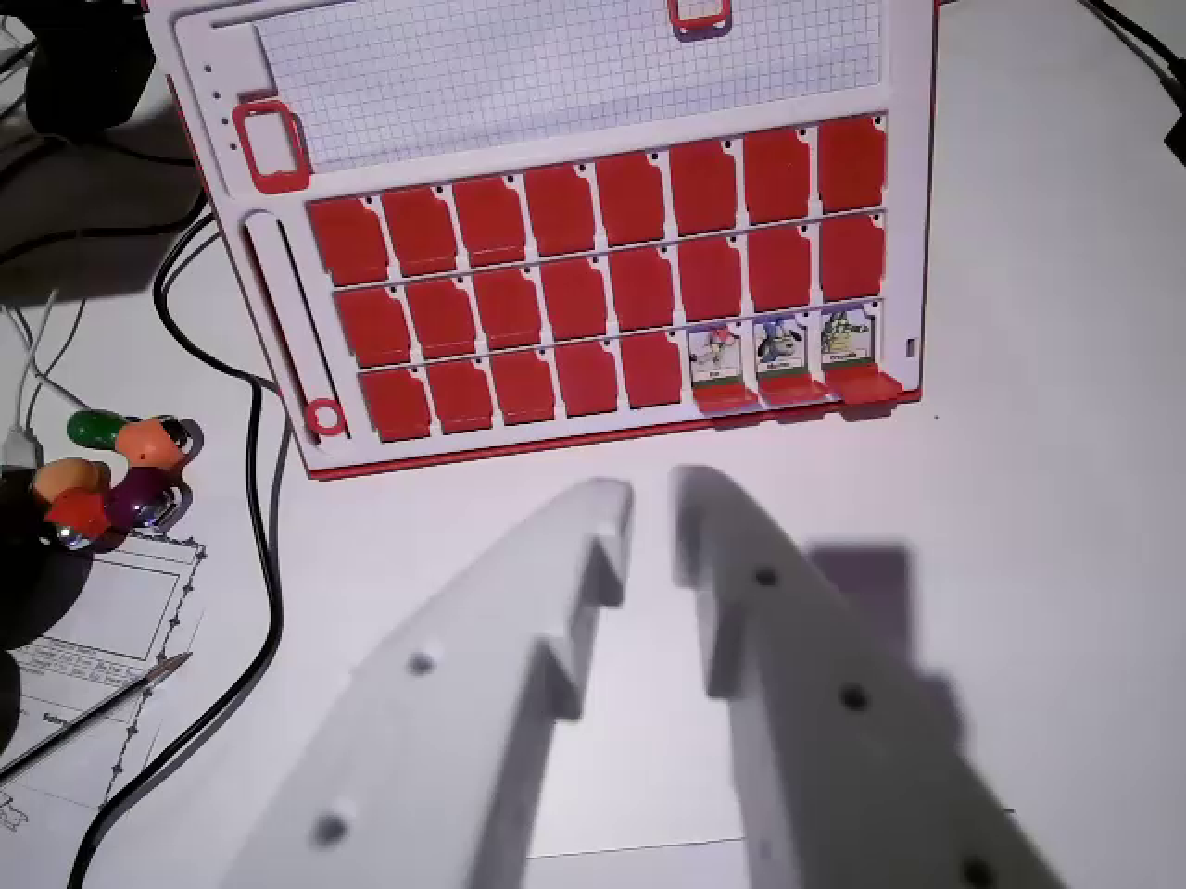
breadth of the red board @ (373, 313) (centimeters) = 3
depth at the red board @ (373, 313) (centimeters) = 29
